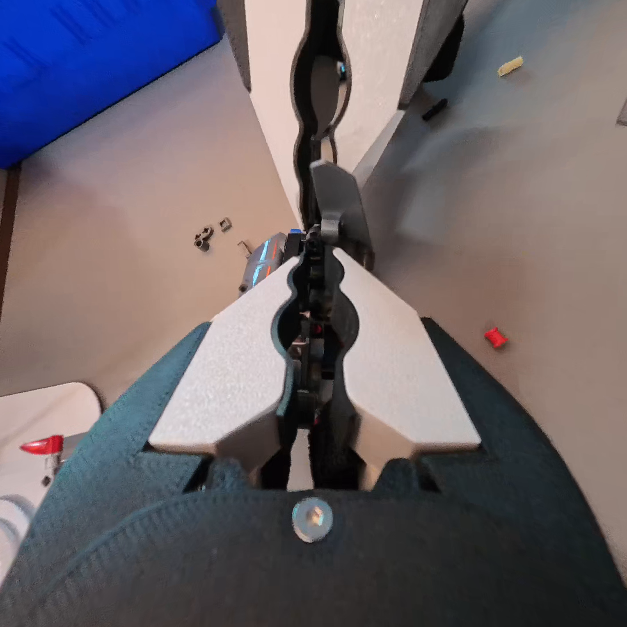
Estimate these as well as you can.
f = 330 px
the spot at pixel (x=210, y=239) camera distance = 9.2 in
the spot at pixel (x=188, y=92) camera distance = 10.5 in
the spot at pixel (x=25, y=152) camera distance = 12.6 in
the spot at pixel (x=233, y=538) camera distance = 2.0 in
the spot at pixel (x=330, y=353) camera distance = 5.4 in
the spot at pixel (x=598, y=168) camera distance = 6.3 in
